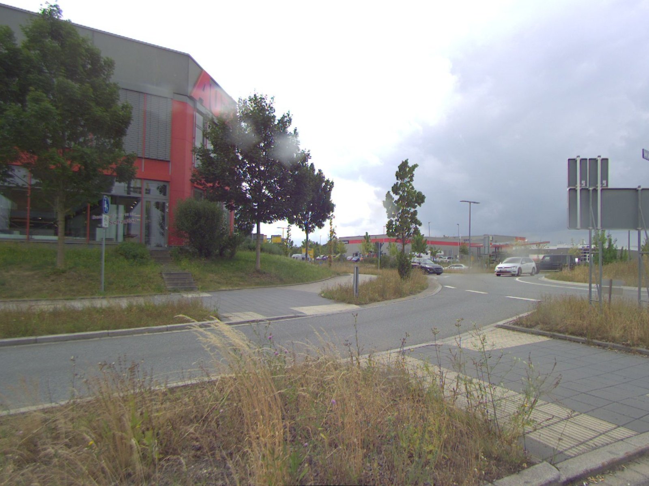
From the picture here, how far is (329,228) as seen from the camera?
4468 cm

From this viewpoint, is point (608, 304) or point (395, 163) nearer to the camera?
point (608, 304)

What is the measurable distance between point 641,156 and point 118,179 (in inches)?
635

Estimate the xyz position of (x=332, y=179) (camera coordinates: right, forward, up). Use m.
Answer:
(0.58, 31.89, 4.89)

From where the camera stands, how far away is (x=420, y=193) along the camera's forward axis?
66.2 ft

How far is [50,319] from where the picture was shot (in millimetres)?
7649

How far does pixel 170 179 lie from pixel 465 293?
16827 millimetres

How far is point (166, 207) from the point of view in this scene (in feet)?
73.4

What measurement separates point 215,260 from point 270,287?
5771mm

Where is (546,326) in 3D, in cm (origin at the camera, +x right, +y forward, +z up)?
(406, 721, -147)

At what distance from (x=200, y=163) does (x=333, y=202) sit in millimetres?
16779

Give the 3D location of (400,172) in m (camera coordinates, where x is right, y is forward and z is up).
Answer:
(3.84, 20.25, 3.45)

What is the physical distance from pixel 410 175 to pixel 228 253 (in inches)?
417

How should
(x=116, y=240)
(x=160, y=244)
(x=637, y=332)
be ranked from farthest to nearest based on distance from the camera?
(x=160, y=244)
(x=116, y=240)
(x=637, y=332)

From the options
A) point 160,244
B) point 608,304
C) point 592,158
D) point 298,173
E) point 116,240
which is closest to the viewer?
point 608,304

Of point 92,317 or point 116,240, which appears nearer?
point 92,317

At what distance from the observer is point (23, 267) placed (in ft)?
47.0

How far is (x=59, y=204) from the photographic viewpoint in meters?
14.6

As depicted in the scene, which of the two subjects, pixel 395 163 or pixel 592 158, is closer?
pixel 592 158

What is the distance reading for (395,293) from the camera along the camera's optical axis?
572 inches

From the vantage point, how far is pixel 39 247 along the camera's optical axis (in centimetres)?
1697

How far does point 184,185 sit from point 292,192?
325 inches

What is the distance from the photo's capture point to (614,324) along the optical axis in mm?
6865
